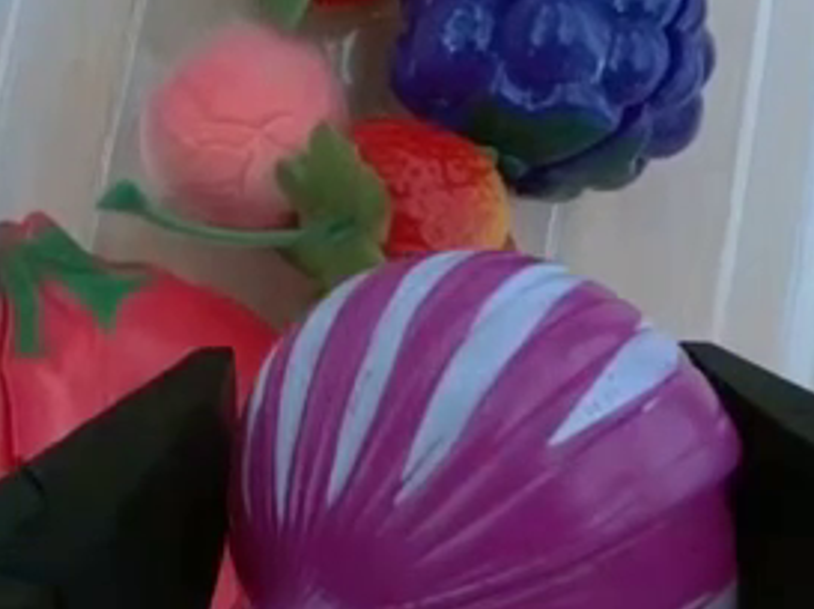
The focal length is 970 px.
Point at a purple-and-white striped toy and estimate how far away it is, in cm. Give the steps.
Pixel: (481, 470)
Opposite edges: (231, 501), (729, 501)
Size in the image = 729 - 231 = 498 px
Actual size ≈ 4.4 cm
Depth = focal length × actual size / size in the image = 970 × 4.4 / 498 = 8.6 cm
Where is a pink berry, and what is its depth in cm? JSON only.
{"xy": [231, 120], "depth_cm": 13.8}
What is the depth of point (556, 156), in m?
0.140
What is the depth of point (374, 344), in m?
0.087
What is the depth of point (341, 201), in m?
0.129
